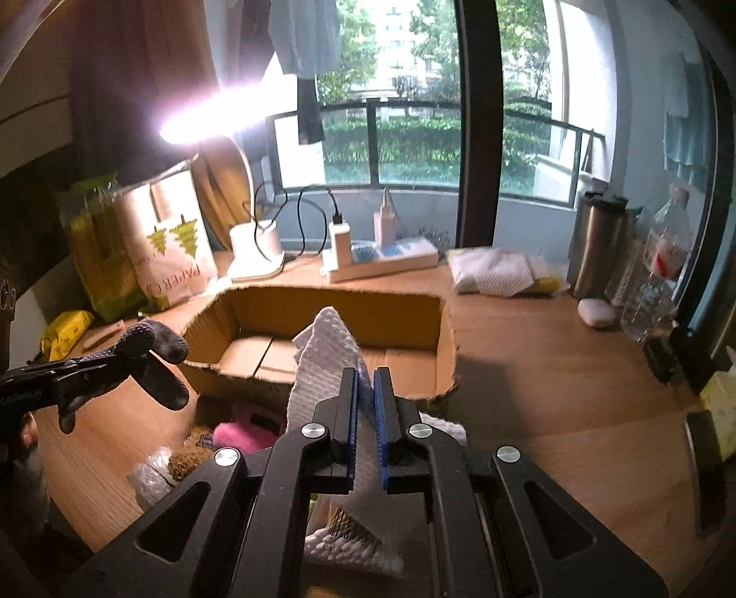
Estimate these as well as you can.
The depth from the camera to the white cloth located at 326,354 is 128 mm.
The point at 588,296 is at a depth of 344 mm.
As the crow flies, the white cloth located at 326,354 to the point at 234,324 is 256 mm.
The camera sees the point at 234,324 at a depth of 337 mm.
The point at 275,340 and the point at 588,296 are 464 mm apart.
